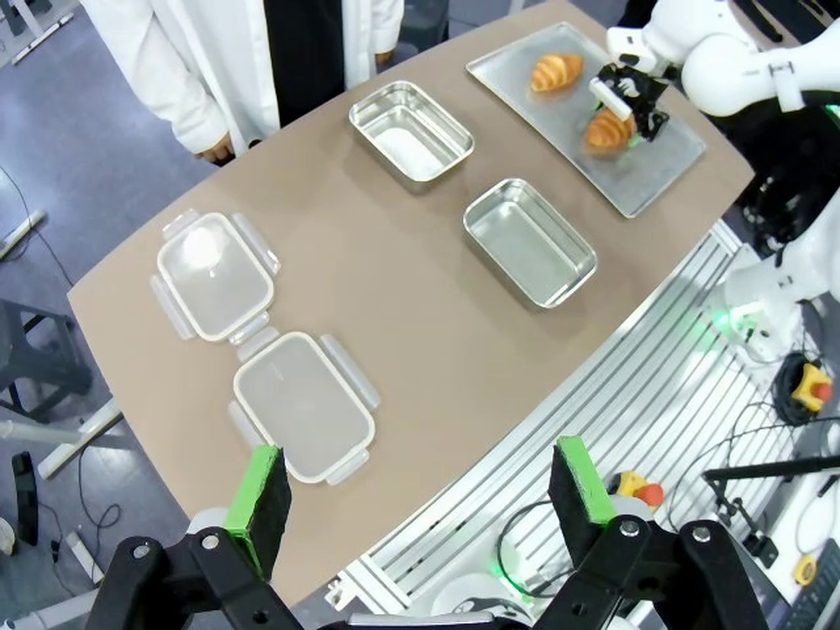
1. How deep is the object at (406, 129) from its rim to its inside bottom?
51 mm
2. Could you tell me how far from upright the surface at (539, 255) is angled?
87°
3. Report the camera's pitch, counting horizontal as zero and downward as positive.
73°
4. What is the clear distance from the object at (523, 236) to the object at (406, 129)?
62 mm
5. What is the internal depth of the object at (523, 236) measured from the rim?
49 mm
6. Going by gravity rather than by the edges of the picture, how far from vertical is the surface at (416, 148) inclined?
89°
